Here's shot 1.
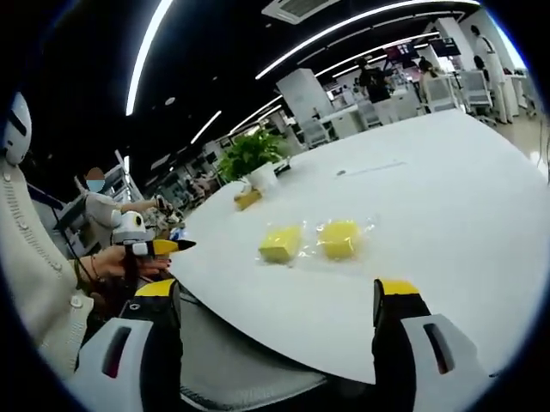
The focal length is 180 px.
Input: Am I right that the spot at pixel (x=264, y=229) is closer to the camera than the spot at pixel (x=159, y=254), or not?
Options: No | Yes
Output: No
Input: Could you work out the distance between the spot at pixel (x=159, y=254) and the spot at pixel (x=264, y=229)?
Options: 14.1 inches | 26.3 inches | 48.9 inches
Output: 14.1 inches
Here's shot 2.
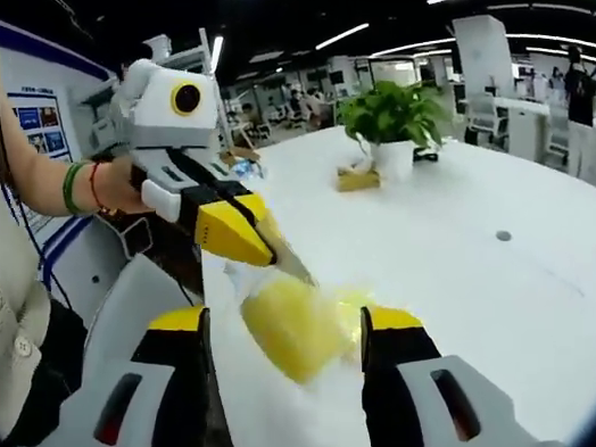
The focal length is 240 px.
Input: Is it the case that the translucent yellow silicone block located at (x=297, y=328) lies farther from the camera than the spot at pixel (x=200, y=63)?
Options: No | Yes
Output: No
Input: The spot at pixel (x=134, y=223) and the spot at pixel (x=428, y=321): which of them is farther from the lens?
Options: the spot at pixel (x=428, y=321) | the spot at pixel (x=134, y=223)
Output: the spot at pixel (x=134, y=223)
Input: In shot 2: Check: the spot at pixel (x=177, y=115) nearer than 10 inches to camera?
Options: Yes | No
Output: Yes
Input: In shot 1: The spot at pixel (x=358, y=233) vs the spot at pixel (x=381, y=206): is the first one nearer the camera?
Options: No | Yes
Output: Yes
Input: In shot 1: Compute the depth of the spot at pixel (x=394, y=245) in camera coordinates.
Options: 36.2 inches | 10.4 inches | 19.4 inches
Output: 10.4 inches
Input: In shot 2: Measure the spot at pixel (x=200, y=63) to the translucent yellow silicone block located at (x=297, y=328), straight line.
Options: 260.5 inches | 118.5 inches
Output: 118.5 inches
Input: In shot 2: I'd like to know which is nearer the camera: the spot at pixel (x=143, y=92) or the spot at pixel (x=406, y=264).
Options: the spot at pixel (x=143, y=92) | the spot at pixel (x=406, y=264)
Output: the spot at pixel (x=143, y=92)
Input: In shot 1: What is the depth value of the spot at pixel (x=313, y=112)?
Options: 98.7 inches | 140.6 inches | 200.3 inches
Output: 200.3 inches
